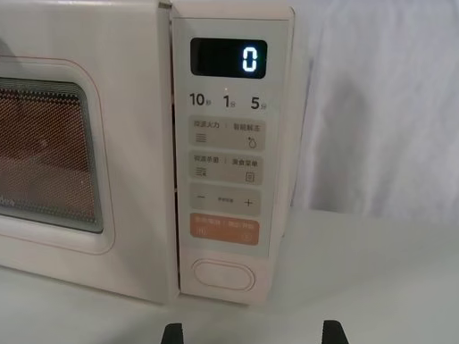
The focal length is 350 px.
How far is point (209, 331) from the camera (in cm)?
31.0
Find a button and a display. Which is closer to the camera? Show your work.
Button: pixel (215, 273), depth ≈ 31.6 cm
Display: pixel (215, 56), depth ≈ 23.8 cm
Comparison: 23.8 < 31.6
Closer: display
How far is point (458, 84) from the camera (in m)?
0.51
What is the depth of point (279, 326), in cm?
31.9
